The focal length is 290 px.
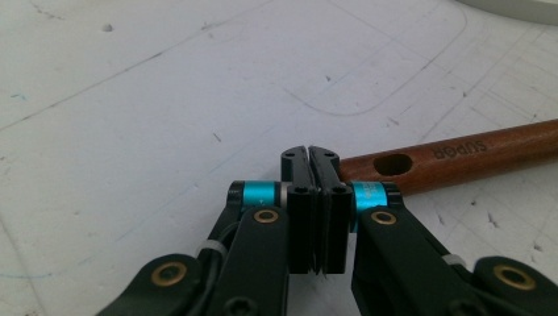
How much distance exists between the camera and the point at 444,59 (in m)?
0.161

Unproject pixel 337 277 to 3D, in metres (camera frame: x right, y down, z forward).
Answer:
(0.020, 0.040, 0.097)

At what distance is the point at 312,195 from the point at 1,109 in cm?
14.9

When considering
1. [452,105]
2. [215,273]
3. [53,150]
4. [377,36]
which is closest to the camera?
[215,273]

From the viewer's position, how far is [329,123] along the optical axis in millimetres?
133

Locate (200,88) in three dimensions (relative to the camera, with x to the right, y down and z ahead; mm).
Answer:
(-39, -34, 141)

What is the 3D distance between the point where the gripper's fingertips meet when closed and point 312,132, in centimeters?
2.6

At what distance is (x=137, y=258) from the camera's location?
9.9 cm

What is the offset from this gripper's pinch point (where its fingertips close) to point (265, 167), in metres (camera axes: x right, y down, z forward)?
(-0.015, -0.003, 0.006)

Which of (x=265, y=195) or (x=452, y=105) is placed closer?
(x=265, y=195)

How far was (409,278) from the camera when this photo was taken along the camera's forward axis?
0.052 m

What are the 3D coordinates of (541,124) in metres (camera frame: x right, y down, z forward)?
(0.096, -0.012, 0.103)

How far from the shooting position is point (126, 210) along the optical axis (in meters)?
0.108

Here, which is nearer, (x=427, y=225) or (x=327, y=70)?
(x=427, y=225)

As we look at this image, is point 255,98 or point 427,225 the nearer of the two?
point 427,225

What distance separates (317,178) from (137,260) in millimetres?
69

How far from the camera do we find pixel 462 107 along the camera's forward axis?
0.142 meters

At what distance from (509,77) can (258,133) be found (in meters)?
0.143

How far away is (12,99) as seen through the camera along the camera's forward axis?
0.436 ft

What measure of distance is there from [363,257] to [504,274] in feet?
0.089

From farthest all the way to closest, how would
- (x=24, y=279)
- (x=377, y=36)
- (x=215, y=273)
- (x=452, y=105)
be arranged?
(x=377, y=36) > (x=452, y=105) > (x=24, y=279) > (x=215, y=273)

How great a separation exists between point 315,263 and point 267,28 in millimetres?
139

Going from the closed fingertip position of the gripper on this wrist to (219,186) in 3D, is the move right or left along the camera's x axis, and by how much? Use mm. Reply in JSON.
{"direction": "left", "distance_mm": 34}

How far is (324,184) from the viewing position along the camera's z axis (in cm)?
7.8

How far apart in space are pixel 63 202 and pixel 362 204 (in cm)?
10.9

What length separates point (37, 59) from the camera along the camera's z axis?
0.483ft

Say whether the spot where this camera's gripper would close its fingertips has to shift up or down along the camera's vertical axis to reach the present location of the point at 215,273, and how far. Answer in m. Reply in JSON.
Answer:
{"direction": "down", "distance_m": 0.017}
